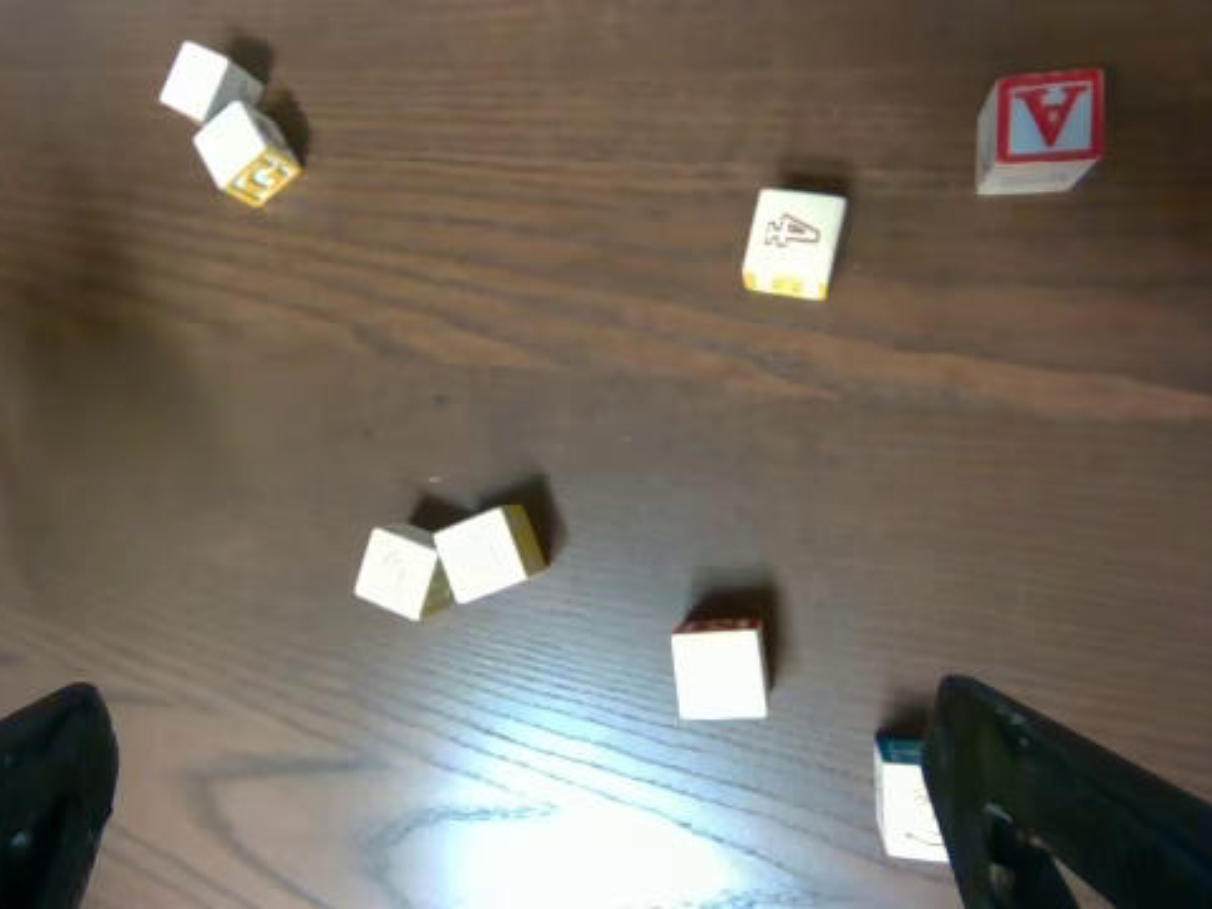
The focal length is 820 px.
Is the pale cream block @ 491,551's width bigger than 6 centimetres?
Answer:
No
How far is the pale cream block @ 491,551 from where the picture was taken? [cm] Roughly is fine. Use a full sentence.
Answer:
The distance from the camera to the pale cream block @ 491,551 comes out to 32 centimetres.
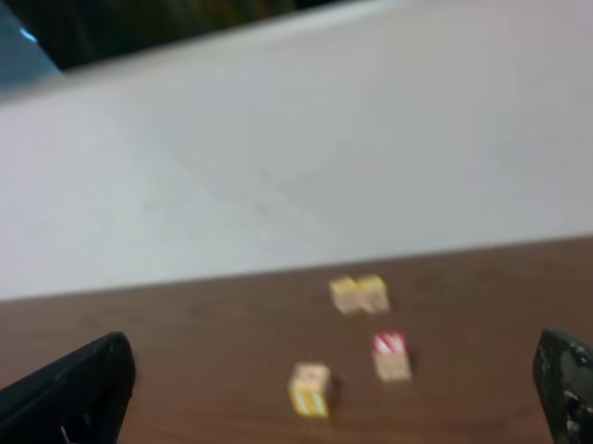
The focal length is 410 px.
Is the block @ 310,380's width bigger than 2 centimetres?
Answer:
Yes
How far is the block @ 310,380 from where the picture was taken? [cm] Roughly is fine. Use a full sentence.
Answer:
The distance from the camera to the block @ 310,380 comes out to 37 centimetres.
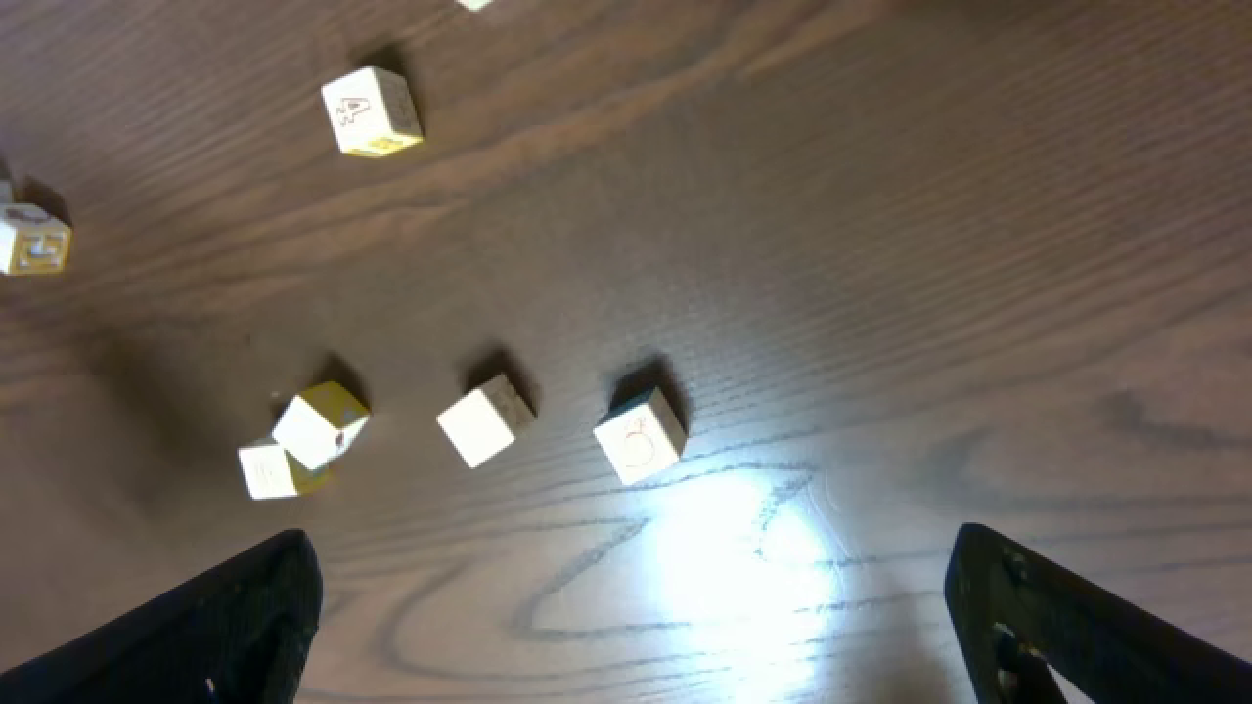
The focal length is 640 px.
How far is the block @ 484,421 from where the picture was taken? [cm] Roughly is fine. Use a full sentence.
Answer:
The distance from the camera to the block @ 484,421 comes out to 30 centimetres.
